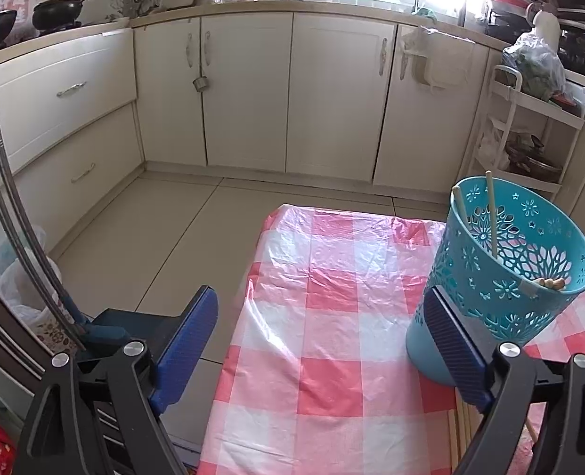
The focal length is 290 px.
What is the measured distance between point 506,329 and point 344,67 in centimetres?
99.6

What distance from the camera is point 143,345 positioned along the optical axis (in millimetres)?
73

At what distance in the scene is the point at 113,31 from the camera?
74.5 cm

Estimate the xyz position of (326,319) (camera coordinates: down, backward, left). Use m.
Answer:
(0.082, -0.279, -0.033)

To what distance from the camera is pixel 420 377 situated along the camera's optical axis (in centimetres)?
22.7

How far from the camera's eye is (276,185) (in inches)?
49.74

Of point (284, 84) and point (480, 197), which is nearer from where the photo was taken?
point (480, 197)

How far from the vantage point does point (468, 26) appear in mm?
1006

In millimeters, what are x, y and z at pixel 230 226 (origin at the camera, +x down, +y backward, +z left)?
(-38, -1051, 230)

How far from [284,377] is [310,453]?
0.073 meters

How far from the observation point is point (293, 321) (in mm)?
276

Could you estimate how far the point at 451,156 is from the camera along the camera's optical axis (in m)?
1.009

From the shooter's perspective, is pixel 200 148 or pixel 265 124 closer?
pixel 265 124

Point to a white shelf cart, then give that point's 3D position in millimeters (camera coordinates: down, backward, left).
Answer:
(524, 131), at (-394, -801, -895)

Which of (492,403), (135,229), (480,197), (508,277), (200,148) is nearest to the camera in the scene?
(492,403)

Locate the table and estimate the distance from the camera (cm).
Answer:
[321,376], 23.3 cm

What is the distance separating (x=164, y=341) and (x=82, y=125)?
111.5cm

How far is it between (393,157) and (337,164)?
22.8 cm

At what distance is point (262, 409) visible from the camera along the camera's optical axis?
8.13 inches
